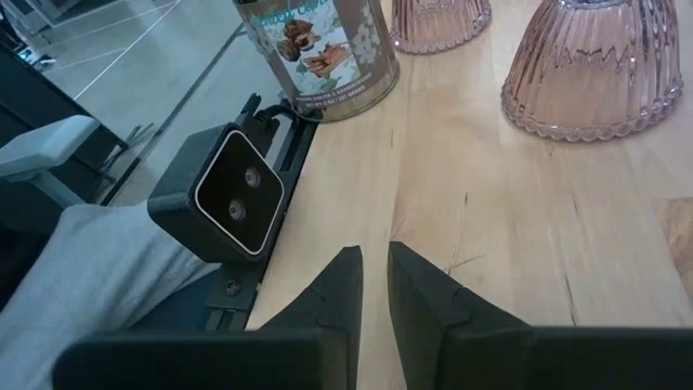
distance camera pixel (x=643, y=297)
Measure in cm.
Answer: Around 10.7 cm.
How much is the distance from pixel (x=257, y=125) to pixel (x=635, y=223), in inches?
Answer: I get 6.5 in.
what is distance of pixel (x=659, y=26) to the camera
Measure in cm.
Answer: I'd estimate 12.7 cm.
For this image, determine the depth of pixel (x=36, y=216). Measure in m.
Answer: Roughly 0.860 m.
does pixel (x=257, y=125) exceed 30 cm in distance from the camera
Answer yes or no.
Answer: no
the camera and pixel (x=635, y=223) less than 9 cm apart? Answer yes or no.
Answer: no
